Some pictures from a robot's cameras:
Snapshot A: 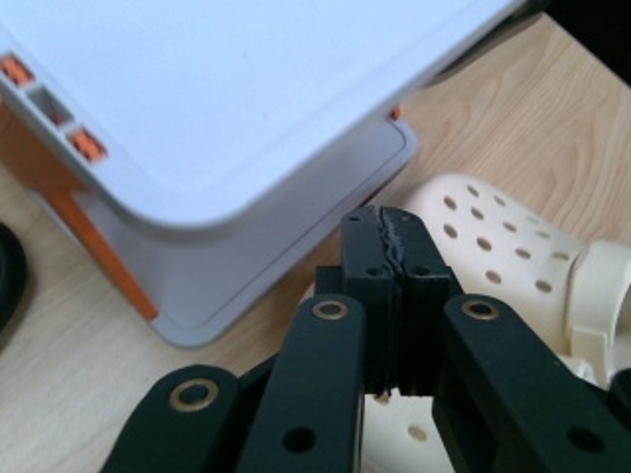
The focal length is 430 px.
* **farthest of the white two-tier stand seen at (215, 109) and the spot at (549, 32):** the spot at (549, 32)
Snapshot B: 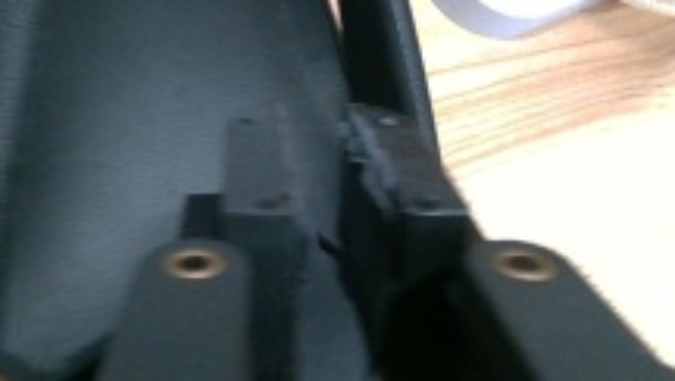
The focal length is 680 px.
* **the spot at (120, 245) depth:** 5 inches
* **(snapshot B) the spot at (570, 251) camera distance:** 7 inches
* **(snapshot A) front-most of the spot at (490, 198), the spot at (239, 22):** the spot at (239, 22)
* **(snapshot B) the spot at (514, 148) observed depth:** 7 inches
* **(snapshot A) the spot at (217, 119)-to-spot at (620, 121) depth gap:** 13 inches
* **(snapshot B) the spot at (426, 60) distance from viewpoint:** 7 inches
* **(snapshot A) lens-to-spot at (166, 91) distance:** 5 inches
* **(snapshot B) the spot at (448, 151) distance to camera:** 7 inches
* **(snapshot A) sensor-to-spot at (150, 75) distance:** 5 inches
